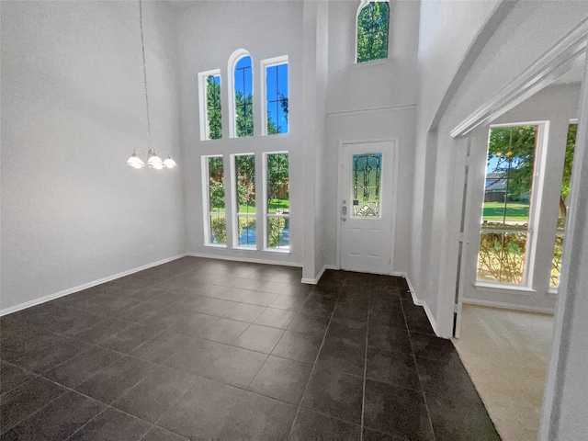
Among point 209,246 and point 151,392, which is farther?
point 209,246

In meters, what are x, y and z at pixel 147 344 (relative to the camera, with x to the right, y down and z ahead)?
(-1.45, 1.23, 2.28)

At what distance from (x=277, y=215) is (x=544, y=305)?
14.0 ft

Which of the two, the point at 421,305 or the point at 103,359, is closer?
the point at 103,359

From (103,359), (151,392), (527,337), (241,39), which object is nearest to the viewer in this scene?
(151,392)

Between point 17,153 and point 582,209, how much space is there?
4.92 m

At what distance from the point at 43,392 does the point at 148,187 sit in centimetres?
366

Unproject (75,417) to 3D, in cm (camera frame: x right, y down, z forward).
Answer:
(-146, 132, 154)

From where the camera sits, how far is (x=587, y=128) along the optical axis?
2.19ft

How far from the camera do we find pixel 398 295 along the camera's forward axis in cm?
338

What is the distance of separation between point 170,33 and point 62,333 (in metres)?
5.85

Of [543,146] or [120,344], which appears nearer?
[120,344]

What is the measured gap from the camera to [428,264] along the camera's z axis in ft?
9.62

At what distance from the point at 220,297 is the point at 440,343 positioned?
8.93ft

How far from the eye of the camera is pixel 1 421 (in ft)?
4.96

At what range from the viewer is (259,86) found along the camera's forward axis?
15.7 feet

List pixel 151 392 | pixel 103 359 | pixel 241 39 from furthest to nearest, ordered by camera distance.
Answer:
pixel 241 39 → pixel 103 359 → pixel 151 392

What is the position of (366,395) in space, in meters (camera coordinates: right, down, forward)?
(0.53, 1.29, 1.70)

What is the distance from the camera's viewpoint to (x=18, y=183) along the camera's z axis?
9.52ft

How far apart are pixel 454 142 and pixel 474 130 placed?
237 millimetres

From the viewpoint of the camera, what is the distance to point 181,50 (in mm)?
5176

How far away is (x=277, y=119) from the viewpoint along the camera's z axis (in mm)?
4824

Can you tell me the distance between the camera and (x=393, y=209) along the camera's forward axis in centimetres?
410
